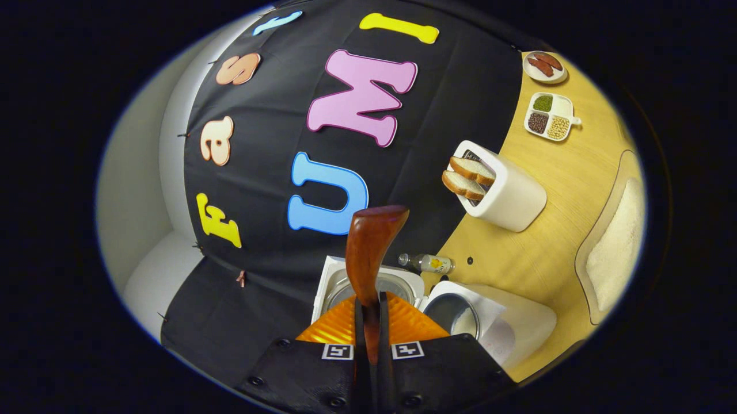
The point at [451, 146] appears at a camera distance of 0.522 metres.
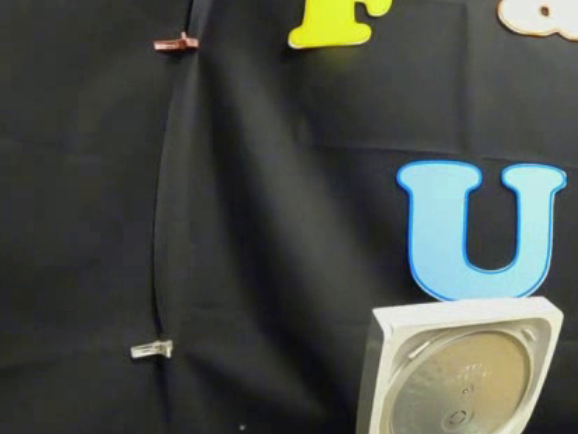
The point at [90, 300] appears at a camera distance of 0.757 metres.
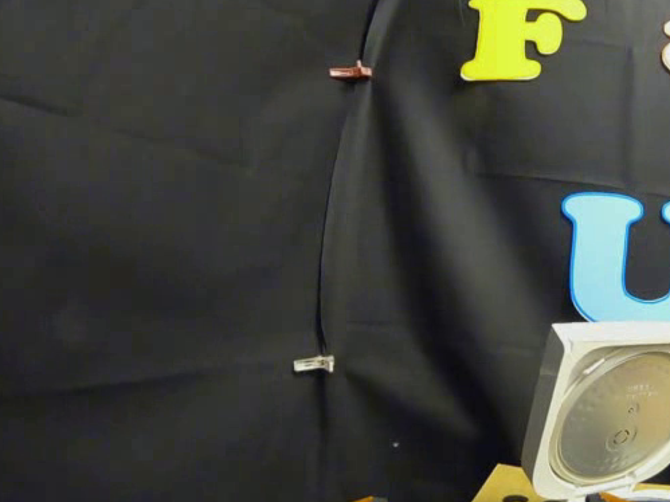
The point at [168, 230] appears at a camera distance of 0.662 metres.
